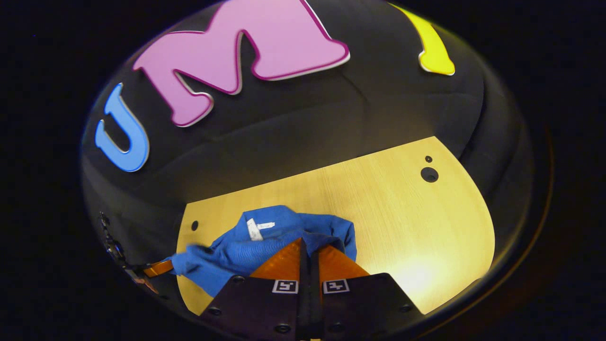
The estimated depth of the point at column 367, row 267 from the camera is 243 mm.
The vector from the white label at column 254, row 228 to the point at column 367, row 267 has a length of 315 mm.
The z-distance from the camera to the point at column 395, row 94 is 234 mm.
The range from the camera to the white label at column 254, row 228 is 392 mm.
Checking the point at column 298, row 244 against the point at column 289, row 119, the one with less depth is the point at column 298, row 244.
